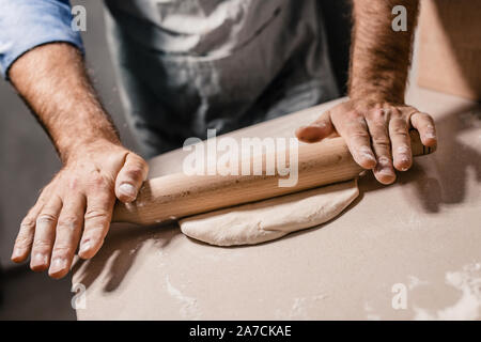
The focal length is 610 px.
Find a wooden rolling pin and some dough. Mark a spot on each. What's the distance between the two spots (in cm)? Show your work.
Wooden rolling pin: pixel (241, 188), depth ≈ 73.9 cm
Dough: pixel (269, 216), depth ≈ 73.1 cm
Offset across the image ≈ 4.8 cm
Depth offset = 73.9 − 73.1 = 0.8 cm
Distance = √(offset across the image² + depth offset²) = √(4.8² + 0.8²) = 4.9 cm
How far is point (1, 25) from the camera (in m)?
0.908
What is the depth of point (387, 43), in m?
0.883
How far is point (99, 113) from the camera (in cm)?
87.1
